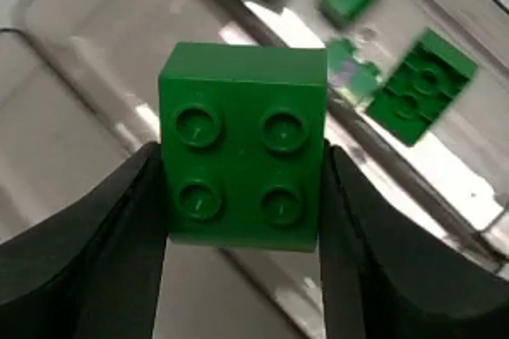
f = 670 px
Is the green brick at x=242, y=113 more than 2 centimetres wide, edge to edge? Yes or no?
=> Yes.
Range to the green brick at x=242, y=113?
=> 13.1 centimetres.
